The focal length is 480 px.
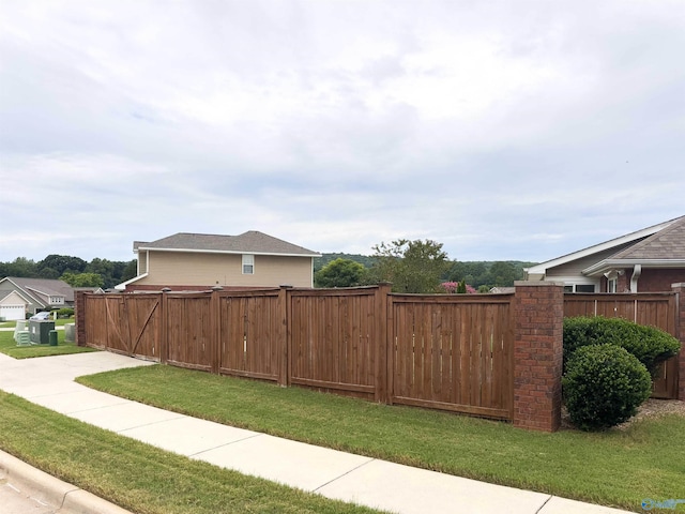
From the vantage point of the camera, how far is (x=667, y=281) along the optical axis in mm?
12508

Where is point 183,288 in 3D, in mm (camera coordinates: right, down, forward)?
(-11036, 2192, 33156)

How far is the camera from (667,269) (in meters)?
12.5

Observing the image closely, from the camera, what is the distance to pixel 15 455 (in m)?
5.25

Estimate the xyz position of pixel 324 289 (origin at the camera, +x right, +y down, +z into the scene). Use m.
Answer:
(-0.30, 0.56, 8.23)

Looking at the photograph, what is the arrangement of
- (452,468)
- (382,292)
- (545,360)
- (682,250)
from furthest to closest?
1. (682,250)
2. (382,292)
3. (545,360)
4. (452,468)

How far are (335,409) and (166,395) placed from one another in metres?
3.11

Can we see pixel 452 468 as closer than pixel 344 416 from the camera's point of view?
Yes

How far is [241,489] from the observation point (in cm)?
418

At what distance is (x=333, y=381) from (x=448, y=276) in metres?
40.8

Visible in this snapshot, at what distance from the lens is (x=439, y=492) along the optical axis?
4.12 meters

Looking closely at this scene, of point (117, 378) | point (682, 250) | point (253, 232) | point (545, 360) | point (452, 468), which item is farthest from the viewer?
point (253, 232)

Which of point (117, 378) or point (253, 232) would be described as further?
point (253, 232)

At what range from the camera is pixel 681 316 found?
732 centimetres

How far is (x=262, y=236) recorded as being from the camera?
37.5m

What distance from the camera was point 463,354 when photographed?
6.48 m

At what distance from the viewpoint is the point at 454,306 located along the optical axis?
661 centimetres

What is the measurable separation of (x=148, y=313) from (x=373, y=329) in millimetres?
7736

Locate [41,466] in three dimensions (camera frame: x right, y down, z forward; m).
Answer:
(-3.06, 2.13, 4.85)

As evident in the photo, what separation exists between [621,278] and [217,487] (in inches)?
525

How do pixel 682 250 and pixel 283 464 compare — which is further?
pixel 682 250

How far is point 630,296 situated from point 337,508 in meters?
6.22

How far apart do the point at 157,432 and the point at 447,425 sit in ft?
12.0
